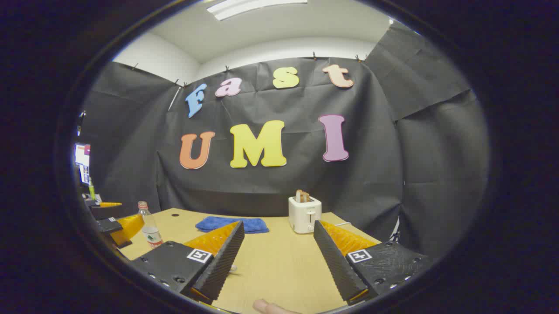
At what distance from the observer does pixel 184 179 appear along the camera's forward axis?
2.790 feet

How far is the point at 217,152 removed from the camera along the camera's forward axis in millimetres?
884

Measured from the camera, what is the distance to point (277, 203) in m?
0.803

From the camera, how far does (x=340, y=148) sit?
2.479 feet

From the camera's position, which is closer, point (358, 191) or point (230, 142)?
point (358, 191)

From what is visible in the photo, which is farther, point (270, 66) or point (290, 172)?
point (270, 66)

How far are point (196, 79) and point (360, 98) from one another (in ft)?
5.981

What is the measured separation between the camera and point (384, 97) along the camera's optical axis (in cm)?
73.0

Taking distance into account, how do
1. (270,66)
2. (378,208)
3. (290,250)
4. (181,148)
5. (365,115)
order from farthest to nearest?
1. (270,66)
2. (181,148)
3. (365,115)
4. (378,208)
5. (290,250)

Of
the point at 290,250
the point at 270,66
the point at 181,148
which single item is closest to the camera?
the point at 290,250

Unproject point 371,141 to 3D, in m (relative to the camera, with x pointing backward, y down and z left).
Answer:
(-0.709, -0.120, -0.546)

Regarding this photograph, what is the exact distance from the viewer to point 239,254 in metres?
0.376

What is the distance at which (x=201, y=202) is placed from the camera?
825 mm

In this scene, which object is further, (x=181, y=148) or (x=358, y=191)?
(x=181, y=148)

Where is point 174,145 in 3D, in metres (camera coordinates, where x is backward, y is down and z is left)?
(-0.927, -0.138, 0.881)

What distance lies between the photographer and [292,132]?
84.3 centimetres

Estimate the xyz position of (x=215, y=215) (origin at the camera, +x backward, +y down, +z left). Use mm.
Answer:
(-799, 421, 429)

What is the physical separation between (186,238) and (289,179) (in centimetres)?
66.0

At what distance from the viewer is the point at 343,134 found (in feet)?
2.523

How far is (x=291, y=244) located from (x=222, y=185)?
587 mm

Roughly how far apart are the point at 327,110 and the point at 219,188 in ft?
2.930

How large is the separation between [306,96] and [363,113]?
0.411m

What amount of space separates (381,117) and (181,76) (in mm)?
2142
